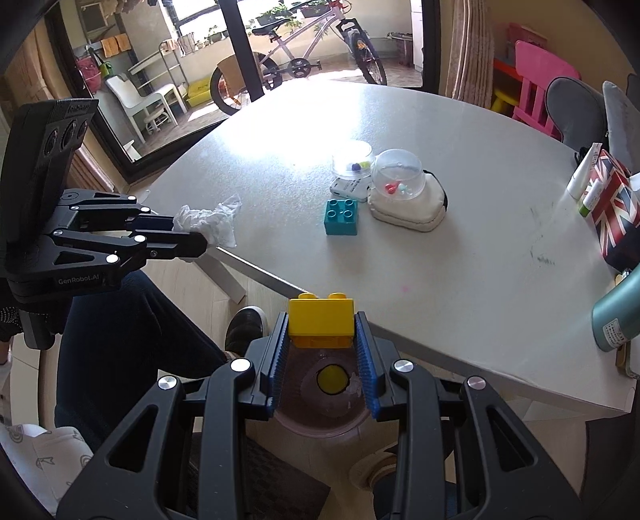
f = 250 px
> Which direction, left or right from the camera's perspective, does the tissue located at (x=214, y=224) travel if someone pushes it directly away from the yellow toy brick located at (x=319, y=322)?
left
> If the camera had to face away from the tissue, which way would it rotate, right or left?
right
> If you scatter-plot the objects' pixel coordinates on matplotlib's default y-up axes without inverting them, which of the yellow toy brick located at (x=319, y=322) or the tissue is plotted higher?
the yellow toy brick
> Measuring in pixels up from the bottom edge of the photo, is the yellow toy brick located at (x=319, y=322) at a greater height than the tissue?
no
